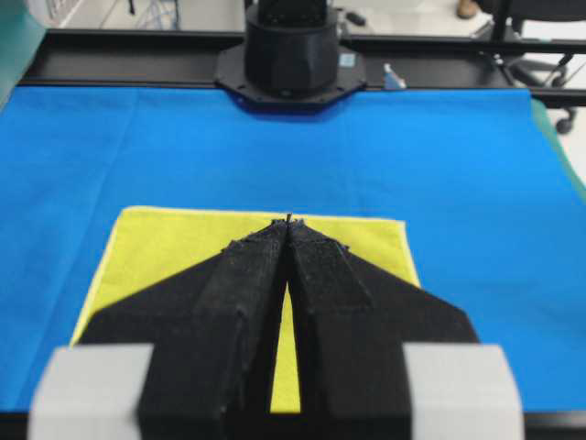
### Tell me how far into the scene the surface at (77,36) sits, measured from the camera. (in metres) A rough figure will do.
0.81

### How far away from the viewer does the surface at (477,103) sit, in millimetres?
725

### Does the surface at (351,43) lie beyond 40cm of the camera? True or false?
true

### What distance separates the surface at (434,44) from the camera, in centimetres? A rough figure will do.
83

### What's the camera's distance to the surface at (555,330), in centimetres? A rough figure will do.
9

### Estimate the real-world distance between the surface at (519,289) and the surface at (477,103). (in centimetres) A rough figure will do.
67

